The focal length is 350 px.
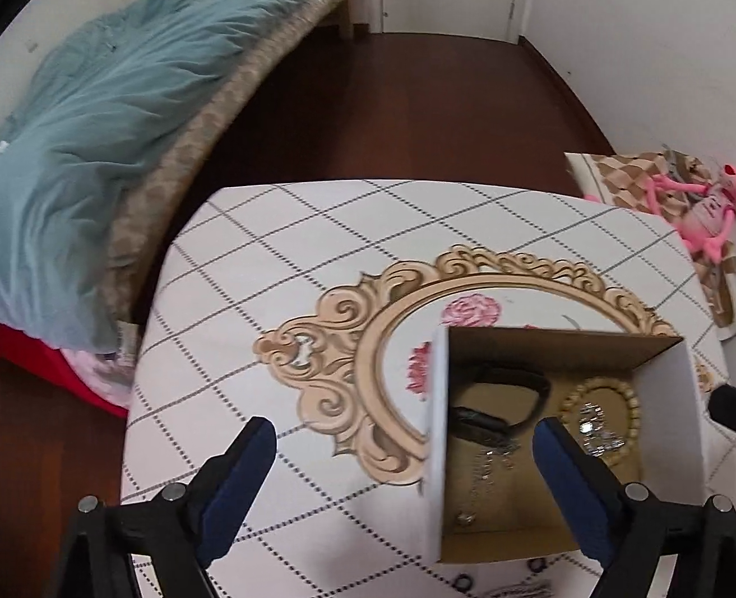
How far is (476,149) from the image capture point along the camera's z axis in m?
1.047

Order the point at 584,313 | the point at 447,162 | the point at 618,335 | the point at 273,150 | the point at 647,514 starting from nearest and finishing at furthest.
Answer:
the point at 647,514 → the point at 618,335 → the point at 584,313 → the point at 447,162 → the point at 273,150

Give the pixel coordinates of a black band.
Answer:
[512, 390]

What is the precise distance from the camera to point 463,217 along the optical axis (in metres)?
0.305

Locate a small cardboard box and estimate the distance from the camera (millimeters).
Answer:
(688, 407), 143 millimeters

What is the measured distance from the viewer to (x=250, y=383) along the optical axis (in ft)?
0.793

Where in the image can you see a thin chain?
[484,469]

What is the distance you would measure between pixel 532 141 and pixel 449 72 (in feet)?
2.062

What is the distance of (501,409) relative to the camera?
0.710 ft

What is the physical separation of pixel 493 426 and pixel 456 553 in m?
0.079

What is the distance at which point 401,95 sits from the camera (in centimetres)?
124.8

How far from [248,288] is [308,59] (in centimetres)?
181.1

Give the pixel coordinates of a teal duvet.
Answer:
(91, 138)

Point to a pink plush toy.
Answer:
(707,211)

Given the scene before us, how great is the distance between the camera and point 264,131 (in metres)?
1.161

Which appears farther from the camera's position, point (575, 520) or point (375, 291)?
point (375, 291)

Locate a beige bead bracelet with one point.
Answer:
(632, 407)

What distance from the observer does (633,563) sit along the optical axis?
0.112 feet

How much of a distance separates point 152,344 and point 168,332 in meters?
0.020

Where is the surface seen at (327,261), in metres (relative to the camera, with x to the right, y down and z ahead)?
(-0.034, -0.032, 0.290)

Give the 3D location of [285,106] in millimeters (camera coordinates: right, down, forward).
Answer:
(-359, -806, 1250)

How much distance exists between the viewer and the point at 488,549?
0.134 m

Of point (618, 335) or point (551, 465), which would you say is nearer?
point (551, 465)
